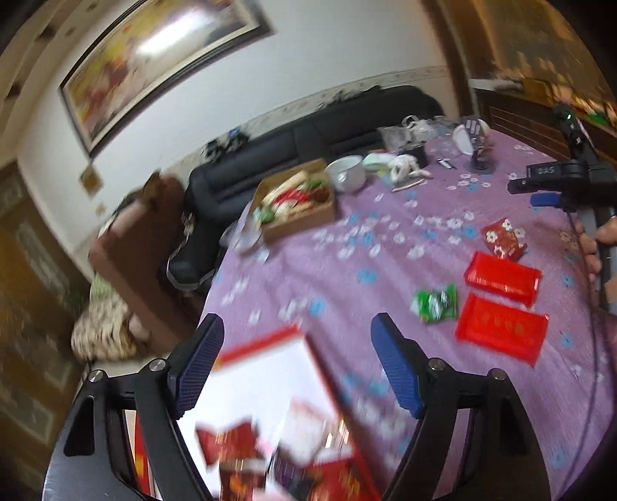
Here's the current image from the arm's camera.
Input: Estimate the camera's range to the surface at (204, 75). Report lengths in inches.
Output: 49.2 inches, roughly.
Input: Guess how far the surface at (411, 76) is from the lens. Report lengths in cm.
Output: It's about 125.1 centimeters away.
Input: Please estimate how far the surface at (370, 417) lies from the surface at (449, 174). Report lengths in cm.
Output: Close to 49.9 centimeters.
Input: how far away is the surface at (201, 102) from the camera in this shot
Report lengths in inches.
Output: I'd say 54.2 inches.
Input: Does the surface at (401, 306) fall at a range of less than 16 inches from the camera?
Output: Yes.
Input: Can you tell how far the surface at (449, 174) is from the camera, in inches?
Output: The camera is 17.0 inches from the surface at (449, 174).
